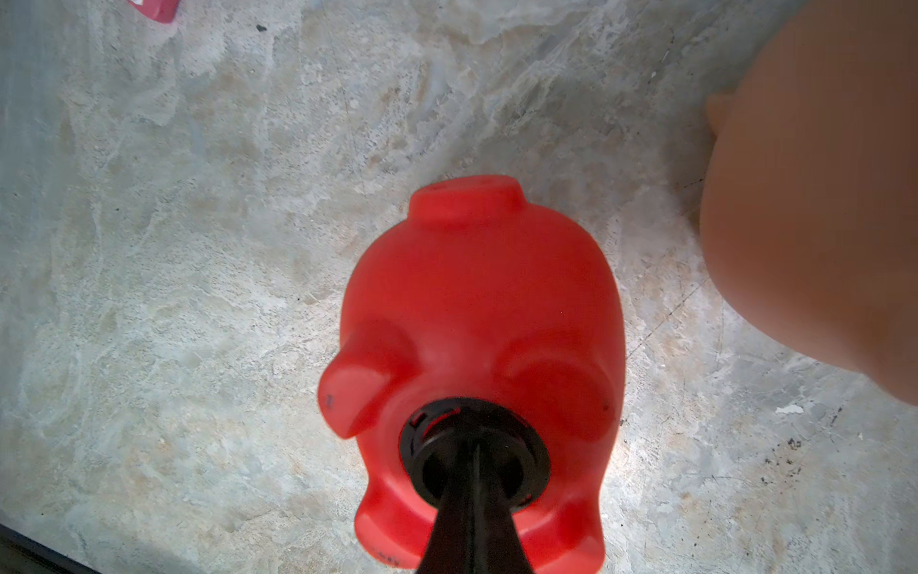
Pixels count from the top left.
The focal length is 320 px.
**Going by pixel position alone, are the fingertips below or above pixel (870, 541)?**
Above

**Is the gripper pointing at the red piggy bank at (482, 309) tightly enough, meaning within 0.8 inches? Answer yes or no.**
No

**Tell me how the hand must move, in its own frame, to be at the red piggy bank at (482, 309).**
Right: 0.1 inches; up: 1.7 inches; forward: 0.4 inches

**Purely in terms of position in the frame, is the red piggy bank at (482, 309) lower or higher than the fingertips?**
Higher

